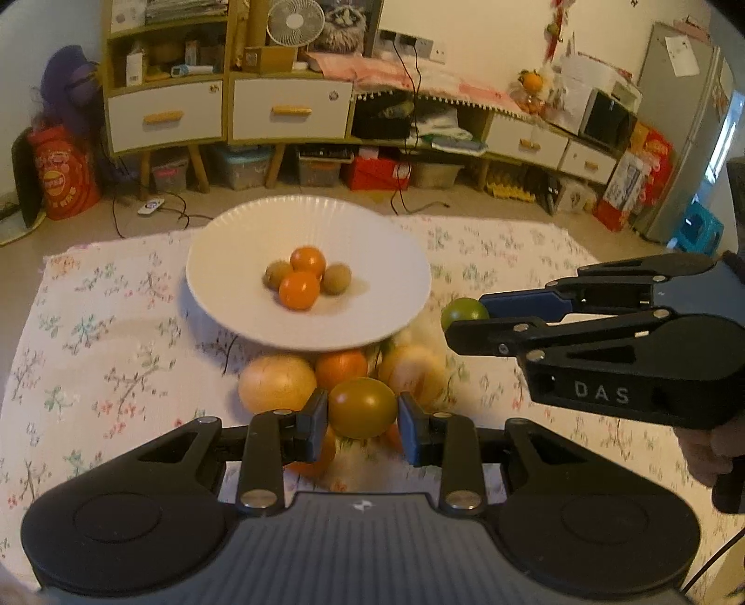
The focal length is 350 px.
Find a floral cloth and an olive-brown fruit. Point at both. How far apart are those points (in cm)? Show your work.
Floral cloth: at (102, 335), depth ≈ 23.1 cm
Olive-brown fruit: at (363, 407), depth ≈ 14.0 cm
Difference across the image ≈ 21.9 cm
Depth difference = 23.1 − 14.0 = 9.1 cm
Distance = √(difference across the image² + depth difference²) = √(21.9² + 9.1²) = 23.7 cm
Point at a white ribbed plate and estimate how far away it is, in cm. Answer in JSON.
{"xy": [242, 232], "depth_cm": 31.4}
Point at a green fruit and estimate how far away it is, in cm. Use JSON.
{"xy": [460, 312], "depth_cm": 17.6}
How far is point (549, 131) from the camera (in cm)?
115.4
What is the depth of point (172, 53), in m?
0.711
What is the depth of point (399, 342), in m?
0.285
